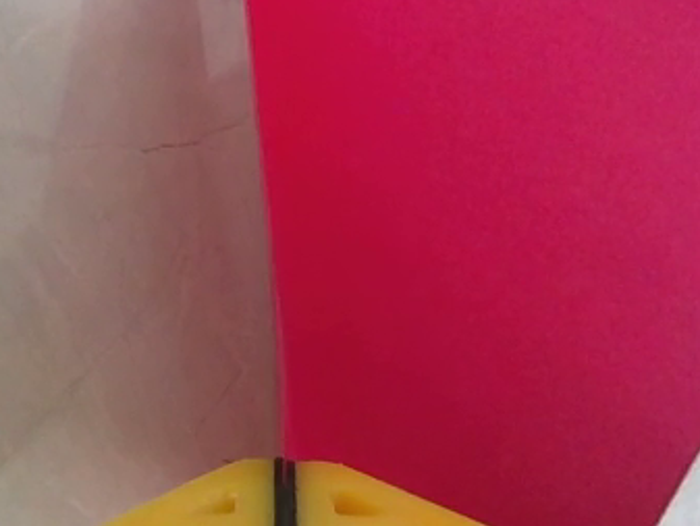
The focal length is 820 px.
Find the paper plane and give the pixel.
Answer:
[543,200]

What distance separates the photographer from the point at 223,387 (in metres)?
0.123

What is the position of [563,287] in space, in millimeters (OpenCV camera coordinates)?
(35, 4, 137)

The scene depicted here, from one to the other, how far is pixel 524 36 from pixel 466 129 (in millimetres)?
18

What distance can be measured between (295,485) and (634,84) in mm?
89

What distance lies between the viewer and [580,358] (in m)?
0.141

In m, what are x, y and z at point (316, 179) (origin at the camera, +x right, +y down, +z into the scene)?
(-0.005, -0.013, 0.122)

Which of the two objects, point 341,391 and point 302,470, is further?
point 341,391

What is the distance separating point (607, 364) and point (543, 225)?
0.090 feet

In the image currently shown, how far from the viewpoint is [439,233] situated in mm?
129

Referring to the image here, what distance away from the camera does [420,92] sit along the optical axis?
0.410 ft

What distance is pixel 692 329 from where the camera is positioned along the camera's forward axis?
147mm

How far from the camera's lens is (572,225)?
0.136 meters

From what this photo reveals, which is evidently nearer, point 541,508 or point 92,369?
point 92,369

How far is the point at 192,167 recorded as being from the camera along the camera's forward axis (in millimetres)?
115

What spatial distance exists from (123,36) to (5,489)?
0.060m

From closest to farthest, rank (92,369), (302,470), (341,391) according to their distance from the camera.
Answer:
(302,470) → (92,369) → (341,391)

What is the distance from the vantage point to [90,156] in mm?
104
